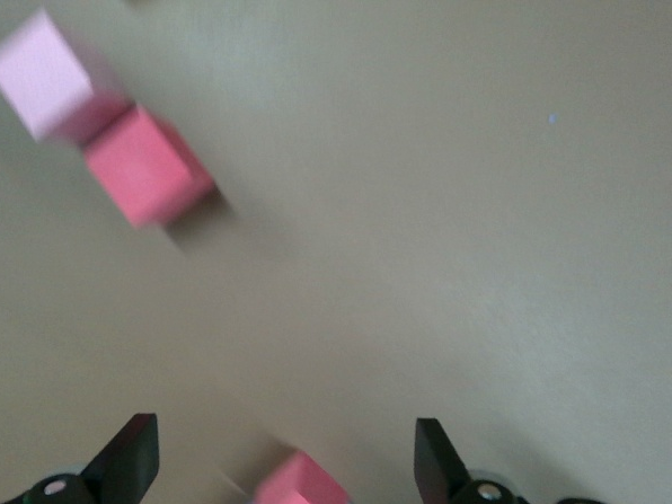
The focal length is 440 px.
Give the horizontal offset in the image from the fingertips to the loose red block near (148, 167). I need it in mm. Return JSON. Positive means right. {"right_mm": -111}
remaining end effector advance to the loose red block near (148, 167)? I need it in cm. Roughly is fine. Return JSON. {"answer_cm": 16}
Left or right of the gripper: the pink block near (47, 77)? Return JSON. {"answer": "left"}
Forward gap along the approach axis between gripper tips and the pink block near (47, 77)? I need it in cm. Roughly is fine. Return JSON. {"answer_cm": 16}
